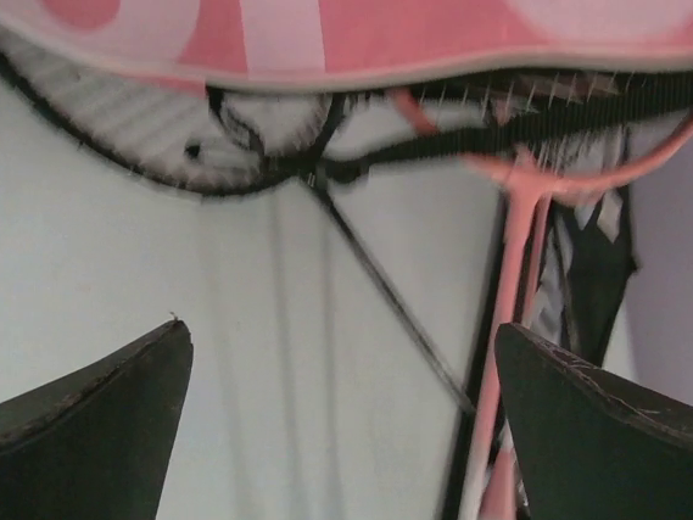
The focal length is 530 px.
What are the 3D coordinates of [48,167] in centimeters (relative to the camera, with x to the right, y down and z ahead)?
(-11.6, -3.6, 20.4)

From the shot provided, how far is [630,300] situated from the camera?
663mm

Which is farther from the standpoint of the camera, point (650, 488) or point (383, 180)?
point (383, 180)

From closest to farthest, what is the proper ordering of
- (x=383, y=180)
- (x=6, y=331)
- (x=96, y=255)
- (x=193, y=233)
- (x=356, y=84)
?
(x=356, y=84) < (x=6, y=331) < (x=96, y=255) < (x=193, y=233) < (x=383, y=180)

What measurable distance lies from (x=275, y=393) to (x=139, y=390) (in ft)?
0.503

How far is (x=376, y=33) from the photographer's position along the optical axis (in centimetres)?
14.5

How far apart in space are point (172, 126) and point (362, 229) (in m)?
0.126

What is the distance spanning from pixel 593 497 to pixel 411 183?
287 mm

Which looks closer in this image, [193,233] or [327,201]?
[193,233]

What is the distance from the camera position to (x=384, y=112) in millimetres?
347

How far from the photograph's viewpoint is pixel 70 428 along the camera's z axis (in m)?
0.085

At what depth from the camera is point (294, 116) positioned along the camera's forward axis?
29.3 cm

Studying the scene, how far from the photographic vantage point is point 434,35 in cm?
14.1

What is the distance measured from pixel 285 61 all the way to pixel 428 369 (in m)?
0.241

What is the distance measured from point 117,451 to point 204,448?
0.137 m

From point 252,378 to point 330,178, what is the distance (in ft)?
0.391

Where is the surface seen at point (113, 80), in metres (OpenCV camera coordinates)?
(-0.100, -0.077, 0.227)

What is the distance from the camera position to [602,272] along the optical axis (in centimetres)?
54.4

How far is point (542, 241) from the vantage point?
0.469 meters

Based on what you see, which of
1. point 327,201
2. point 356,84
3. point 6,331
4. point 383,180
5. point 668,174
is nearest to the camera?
point 356,84

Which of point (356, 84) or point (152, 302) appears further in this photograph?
point (152, 302)

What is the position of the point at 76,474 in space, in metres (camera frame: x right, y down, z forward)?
(-0.045, 0.036, 0.086)

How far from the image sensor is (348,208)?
1.034 ft
